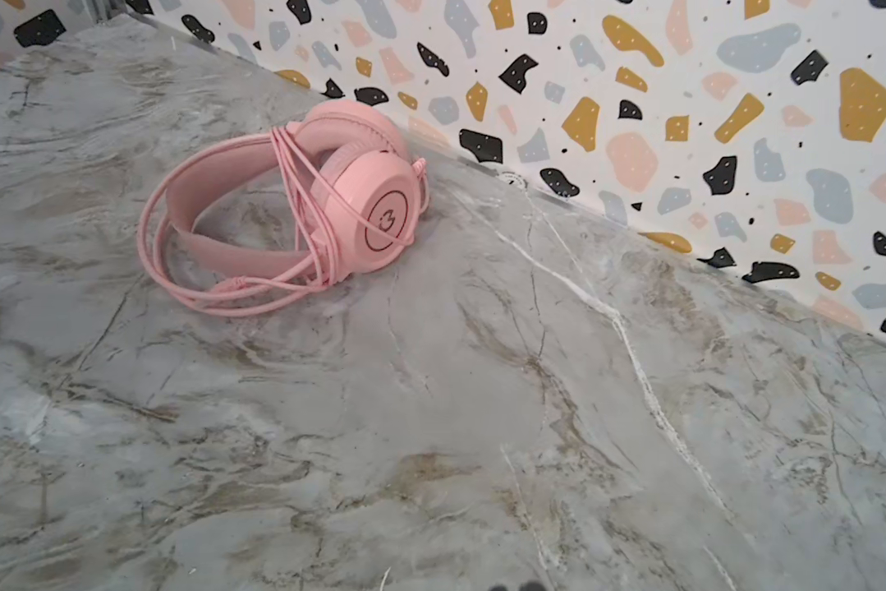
Prompt: Tell me how long the pink headphones is, end to end.
[a] 23 cm [b] 12 cm
Response: [a]

